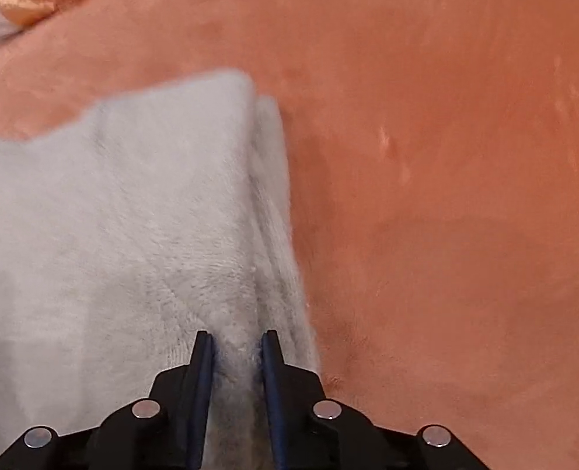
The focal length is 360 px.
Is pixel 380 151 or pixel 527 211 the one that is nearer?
pixel 527 211

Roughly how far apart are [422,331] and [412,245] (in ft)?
0.150

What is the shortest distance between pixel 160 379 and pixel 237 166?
0.101 meters

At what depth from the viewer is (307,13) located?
34.2 cm

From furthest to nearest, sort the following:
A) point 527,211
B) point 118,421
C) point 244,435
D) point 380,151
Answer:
point 380,151 > point 527,211 > point 244,435 > point 118,421

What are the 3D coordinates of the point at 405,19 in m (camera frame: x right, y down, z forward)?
(0.128, -0.220, 0.312)

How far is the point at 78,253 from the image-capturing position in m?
0.155

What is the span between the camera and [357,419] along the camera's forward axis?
0.244 feet

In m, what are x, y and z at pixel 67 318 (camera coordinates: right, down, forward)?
(-0.103, 0.039, 0.143)

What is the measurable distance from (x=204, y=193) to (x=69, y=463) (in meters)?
0.120

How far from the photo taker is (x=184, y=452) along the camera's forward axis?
0.064 m

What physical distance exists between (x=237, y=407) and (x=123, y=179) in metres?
0.125

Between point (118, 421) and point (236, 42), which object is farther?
point (236, 42)

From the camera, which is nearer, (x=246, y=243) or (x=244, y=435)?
(x=244, y=435)

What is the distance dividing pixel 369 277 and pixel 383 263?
0.011 meters

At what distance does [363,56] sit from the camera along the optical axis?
0.281 m

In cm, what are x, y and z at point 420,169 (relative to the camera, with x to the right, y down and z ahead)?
(8.0, -3.9, 20.6)

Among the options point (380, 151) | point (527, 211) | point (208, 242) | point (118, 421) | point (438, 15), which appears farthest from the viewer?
point (438, 15)

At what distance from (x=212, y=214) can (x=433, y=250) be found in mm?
113

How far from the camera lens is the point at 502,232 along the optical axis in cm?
17.6

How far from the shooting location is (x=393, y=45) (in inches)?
11.28

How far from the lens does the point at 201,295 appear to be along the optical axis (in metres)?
0.132

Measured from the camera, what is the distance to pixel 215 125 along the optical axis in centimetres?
17.6
